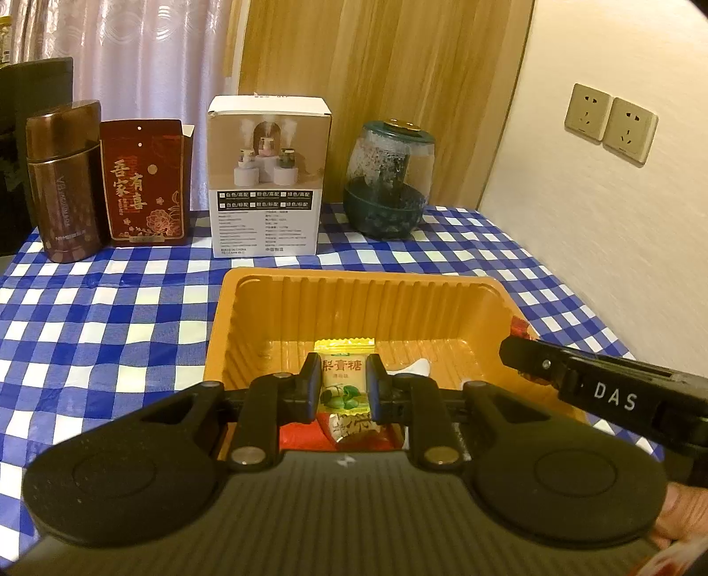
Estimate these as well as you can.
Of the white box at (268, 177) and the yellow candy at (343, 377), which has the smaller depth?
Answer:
yellow candy
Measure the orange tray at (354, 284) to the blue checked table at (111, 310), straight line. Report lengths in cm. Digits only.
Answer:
25.3
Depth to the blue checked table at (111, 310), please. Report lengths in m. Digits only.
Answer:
0.279
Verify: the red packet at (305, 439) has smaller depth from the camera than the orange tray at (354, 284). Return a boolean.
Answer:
true
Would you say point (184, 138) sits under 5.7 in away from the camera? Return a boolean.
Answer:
false
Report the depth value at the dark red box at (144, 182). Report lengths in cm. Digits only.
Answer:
32.7
